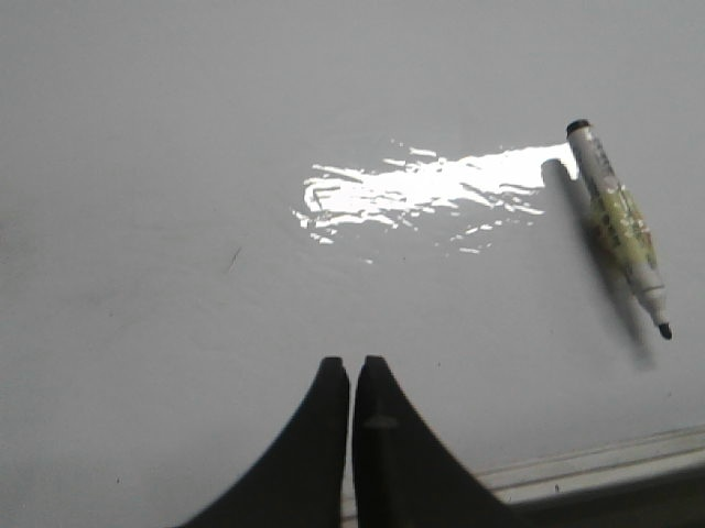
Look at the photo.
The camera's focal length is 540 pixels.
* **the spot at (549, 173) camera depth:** 326 millimeters
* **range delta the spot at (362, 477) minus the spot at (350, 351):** -182 millimeters
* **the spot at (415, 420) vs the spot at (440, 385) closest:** the spot at (415, 420)
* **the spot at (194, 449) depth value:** 252 millimeters
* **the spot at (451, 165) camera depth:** 326 millimeters
